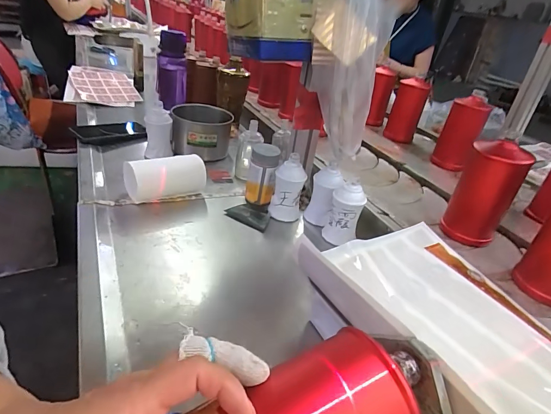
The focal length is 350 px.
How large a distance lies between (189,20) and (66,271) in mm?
1830

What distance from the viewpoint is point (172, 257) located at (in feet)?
1.650

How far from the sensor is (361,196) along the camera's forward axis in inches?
22.27

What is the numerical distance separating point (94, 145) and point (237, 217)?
0.390 meters

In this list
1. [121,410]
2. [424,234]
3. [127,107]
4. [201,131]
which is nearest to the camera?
[121,410]

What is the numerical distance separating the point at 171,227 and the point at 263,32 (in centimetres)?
32.9

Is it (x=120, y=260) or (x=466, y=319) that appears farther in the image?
(x=120, y=260)

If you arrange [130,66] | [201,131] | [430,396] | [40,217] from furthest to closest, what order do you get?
[130,66] > [40,217] > [201,131] > [430,396]

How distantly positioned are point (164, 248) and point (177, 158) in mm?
202

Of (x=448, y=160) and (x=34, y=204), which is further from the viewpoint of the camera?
(x=34, y=204)

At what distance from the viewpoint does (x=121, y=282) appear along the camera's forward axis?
0.444m

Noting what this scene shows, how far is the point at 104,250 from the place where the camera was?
0.484 m

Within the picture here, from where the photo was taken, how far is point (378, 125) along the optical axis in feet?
3.839

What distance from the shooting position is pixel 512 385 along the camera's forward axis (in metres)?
0.342

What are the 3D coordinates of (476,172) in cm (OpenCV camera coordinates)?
(32.9, -5.6, 57.0)

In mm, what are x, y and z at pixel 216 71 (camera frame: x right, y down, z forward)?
(-166, -382, 982)

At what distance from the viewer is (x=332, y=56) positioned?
1.735ft

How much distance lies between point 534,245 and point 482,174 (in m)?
0.129

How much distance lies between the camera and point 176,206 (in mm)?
634

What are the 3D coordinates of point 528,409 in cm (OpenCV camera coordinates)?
(23.4, 18.6, 32.2)

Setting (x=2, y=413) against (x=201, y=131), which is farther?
(x=201, y=131)

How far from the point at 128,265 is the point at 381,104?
958mm

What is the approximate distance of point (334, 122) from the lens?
0.537 m
